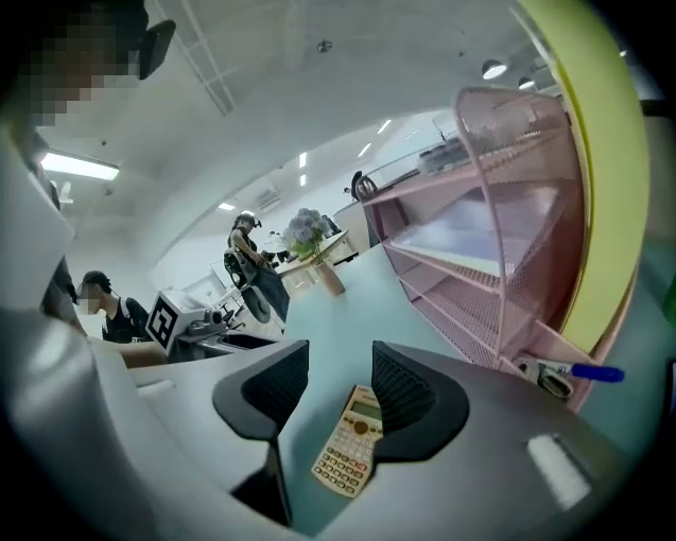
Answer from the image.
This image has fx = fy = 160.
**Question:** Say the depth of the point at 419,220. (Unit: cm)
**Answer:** About 80 centimetres

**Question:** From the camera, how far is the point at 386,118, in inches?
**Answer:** About 86 inches

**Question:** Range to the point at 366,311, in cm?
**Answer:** About 41 centimetres

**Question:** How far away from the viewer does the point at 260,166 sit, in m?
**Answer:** About 2.06 metres

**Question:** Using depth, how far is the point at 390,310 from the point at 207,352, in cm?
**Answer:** About 35 centimetres

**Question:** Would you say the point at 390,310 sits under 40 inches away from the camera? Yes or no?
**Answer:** Yes

